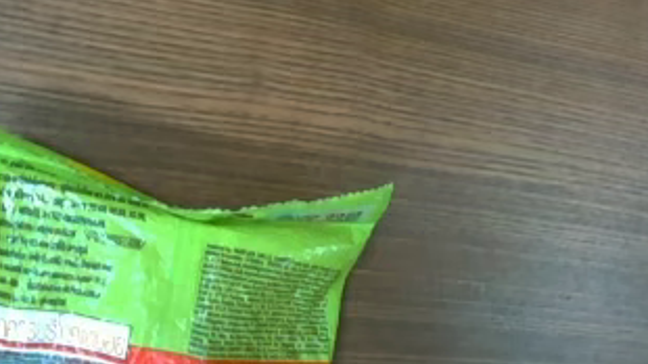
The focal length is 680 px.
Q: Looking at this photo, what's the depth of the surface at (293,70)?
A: The range from the camera to the surface at (293,70) is 270 mm.
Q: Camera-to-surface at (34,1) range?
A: In camera coordinates, the surface at (34,1) has a depth of 240 mm.
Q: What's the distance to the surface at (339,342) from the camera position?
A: Looking through the camera, the surface at (339,342) is about 276 mm away.
